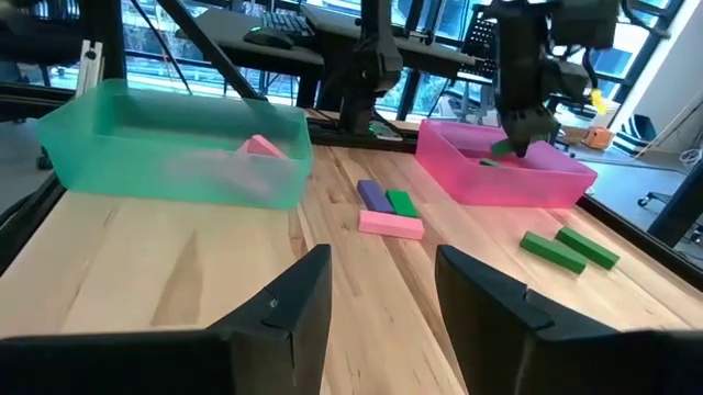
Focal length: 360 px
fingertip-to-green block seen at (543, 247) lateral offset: 8.5 inches to the right
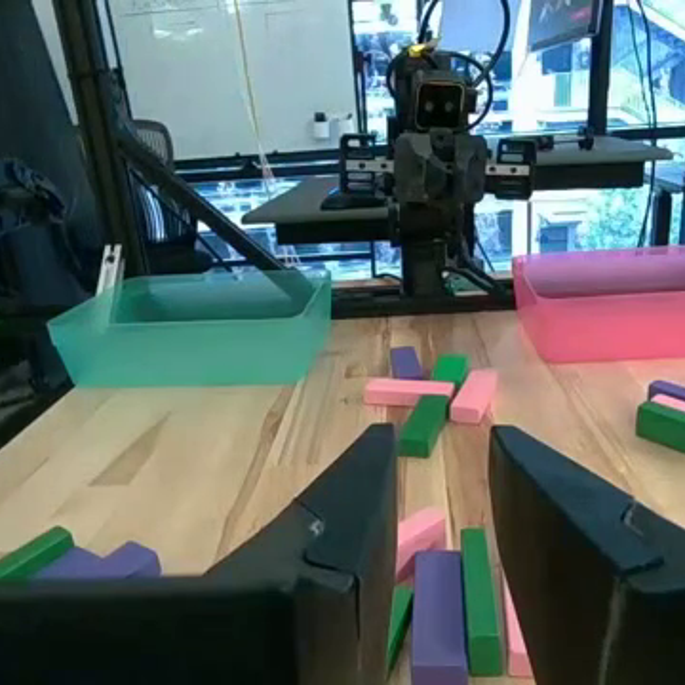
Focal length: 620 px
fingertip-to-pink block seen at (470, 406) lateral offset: 1.8 inches to the right
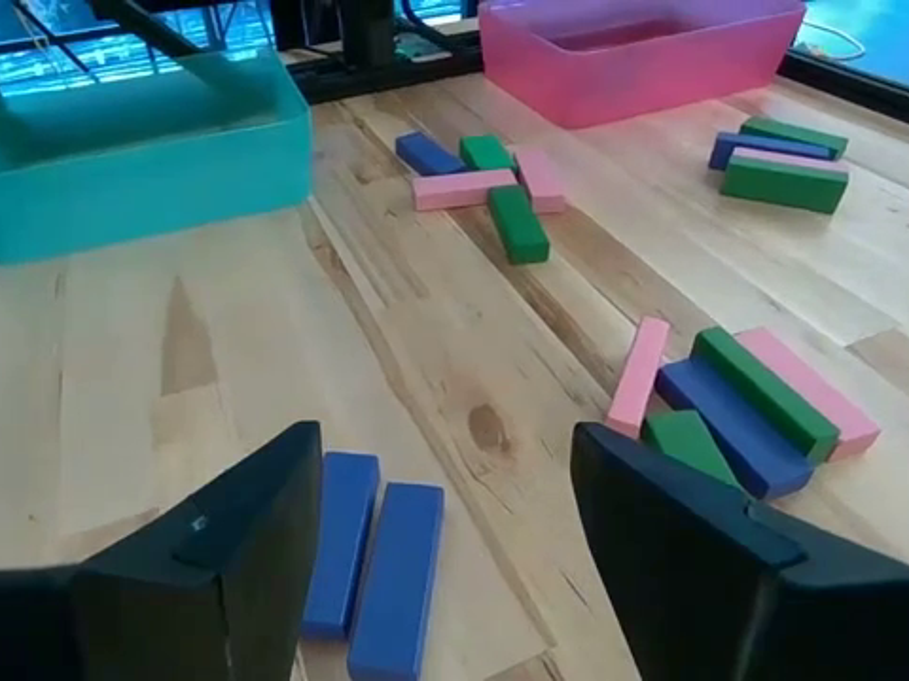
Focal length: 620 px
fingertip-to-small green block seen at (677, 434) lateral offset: 4.3 inches to the right
